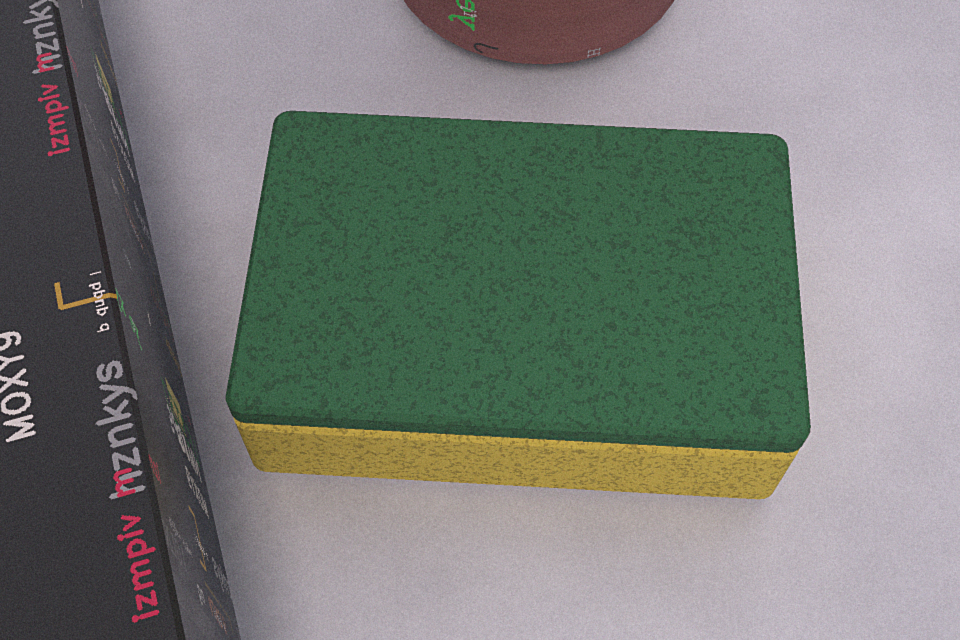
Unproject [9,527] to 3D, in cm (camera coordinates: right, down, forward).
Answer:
(-5.9, 2.6, 15.1)

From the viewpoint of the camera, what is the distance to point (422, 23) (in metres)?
0.27

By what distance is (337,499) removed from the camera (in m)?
0.21

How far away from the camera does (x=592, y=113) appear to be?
0.26 meters

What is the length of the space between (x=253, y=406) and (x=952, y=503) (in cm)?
12.5

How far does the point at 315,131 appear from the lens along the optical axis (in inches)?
8.60

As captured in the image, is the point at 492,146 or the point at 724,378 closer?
the point at 724,378

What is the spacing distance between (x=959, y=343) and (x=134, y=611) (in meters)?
0.16

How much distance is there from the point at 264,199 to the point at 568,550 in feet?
0.27

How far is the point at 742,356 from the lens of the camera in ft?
0.65

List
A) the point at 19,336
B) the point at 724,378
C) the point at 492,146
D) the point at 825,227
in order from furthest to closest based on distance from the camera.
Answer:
the point at 825,227 → the point at 492,146 → the point at 724,378 → the point at 19,336

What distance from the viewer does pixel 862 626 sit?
0.20 metres

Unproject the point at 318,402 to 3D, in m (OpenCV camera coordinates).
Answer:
(-0.026, 0.013, 0.193)

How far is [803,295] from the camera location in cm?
23.6

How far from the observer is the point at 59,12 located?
193 millimetres

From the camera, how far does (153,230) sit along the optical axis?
0.794ft

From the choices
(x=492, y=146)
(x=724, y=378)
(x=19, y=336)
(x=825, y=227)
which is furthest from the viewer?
(x=825, y=227)

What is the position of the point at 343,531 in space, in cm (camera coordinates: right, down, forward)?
(-2.4, 3.7, 21.2)

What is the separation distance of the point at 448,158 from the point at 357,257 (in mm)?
26

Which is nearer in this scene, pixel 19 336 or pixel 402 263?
pixel 19 336

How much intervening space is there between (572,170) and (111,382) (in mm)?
92

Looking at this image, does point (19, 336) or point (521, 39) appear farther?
point (521, 39)

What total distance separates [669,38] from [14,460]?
0.17m
